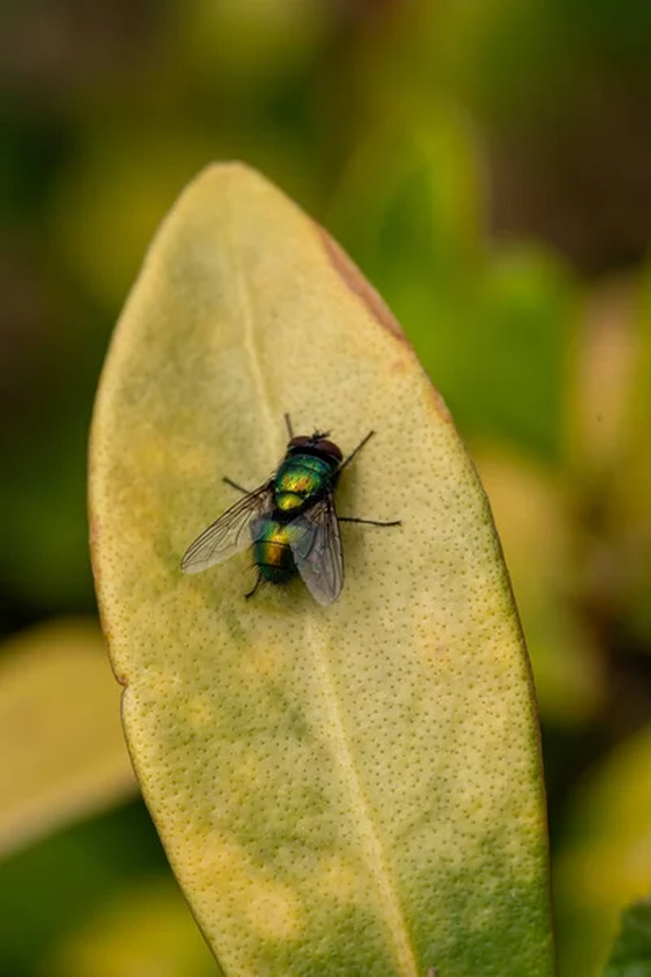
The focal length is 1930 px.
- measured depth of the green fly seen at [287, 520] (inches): 4.5
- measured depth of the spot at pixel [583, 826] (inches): 4.9
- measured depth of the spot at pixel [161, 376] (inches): 4.1
